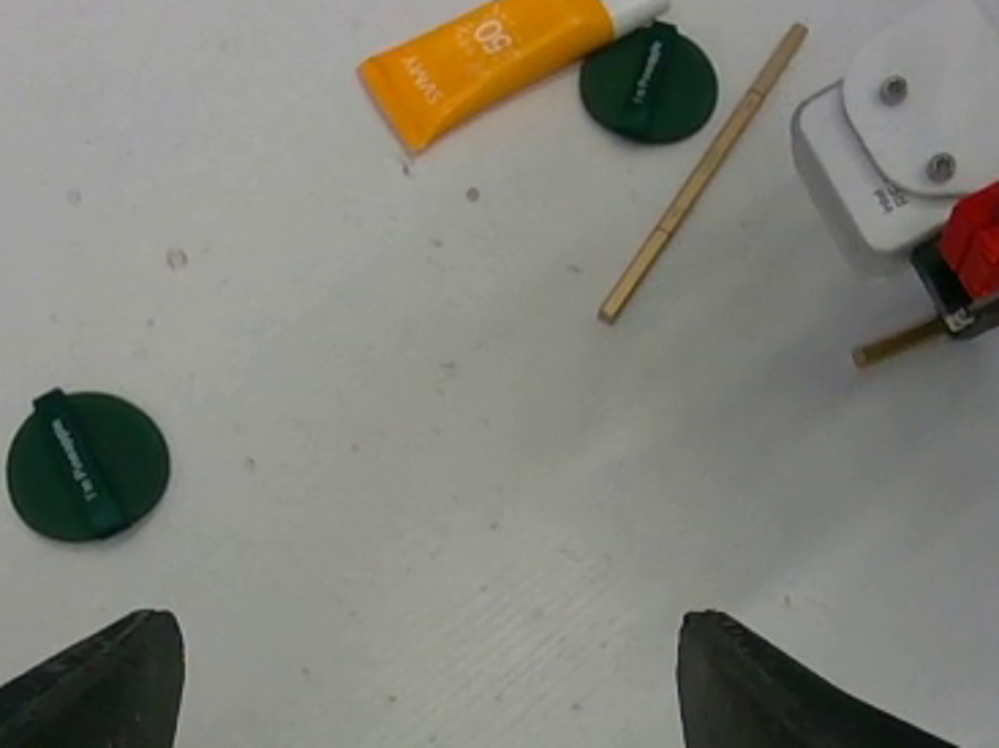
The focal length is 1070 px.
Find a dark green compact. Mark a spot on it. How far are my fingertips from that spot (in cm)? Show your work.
Where the fingertips would meet: at (425, 634), depth: about 14.9 cm
Dark green compact: at (88, 461), depth: about 33.8 cm
Ahead = object depth - fingertip depth = 33.8 - 14.9 = 18.9 cm
Right of the fingertips: about -11.4 cm
Down from the fingertips: about -3.4 cm
Distance = sqrt(ahead^2 + right^2 + down^2) = sqrt(18.9^2 + (-11.4)^2 + (-3.4)^2) = 22.3 cm
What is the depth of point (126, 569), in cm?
33.8
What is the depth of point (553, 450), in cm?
35.6
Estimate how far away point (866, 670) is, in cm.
33.5
